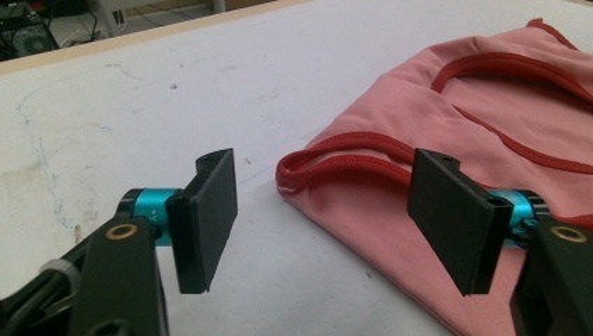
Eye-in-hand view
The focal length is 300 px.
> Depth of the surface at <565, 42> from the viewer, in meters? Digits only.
0.277
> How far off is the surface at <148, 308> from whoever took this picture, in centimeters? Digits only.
4.7
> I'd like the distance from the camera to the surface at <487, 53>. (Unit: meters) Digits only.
0.233
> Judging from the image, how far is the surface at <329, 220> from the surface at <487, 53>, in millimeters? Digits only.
196
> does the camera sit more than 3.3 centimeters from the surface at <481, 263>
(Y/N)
Y
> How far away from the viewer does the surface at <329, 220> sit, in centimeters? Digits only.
14.2
